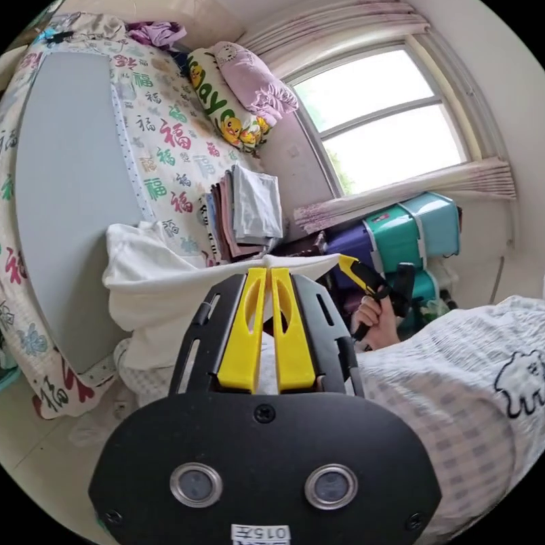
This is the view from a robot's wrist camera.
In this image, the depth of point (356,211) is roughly 5 feet.
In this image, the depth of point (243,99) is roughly 3 feet.
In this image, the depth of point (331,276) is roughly 4 feet.
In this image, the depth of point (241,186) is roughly 3 feet.
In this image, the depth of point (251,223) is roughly 3 feet.
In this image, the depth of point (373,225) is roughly 4 feet.
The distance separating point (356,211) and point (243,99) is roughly 4 feet.
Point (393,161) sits 5 feet from the camera.
